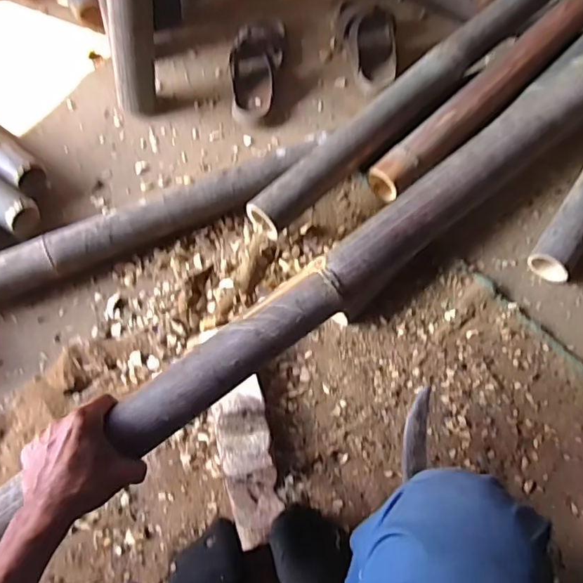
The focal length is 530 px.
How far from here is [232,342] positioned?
0.557 m

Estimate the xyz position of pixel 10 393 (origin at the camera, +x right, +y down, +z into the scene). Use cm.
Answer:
(-41.3, 15.0, 77.2)

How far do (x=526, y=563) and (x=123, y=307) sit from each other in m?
0.691

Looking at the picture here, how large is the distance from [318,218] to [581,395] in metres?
0.499

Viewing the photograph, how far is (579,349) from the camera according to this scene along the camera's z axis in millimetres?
845

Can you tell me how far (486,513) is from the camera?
32.6 cm

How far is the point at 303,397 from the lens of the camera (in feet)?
2.609

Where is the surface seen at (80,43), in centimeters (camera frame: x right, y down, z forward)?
(-45.5, -53.3, 115.0)

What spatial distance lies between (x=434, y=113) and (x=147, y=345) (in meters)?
0.609

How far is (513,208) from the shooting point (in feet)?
3.090

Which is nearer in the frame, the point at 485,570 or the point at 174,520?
the point at 485,570

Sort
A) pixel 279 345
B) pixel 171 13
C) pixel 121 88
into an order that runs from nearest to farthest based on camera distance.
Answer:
pixel 279 345 < pixel 121 88 < pixel 171 13

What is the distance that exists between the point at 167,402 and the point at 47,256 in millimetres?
403

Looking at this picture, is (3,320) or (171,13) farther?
(171,13)

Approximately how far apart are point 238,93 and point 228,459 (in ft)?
2.216

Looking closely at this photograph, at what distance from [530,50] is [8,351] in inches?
39.68

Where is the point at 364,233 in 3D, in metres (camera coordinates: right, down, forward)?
(0.079, -0.062, 0.578)

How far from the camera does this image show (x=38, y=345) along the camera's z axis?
823mm

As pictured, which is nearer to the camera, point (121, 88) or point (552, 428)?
point (552, 428)

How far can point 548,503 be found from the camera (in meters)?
0.733

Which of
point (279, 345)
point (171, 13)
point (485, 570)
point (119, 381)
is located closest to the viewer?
point (485, 570)

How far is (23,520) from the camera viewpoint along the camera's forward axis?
0.460m

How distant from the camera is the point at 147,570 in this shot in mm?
690
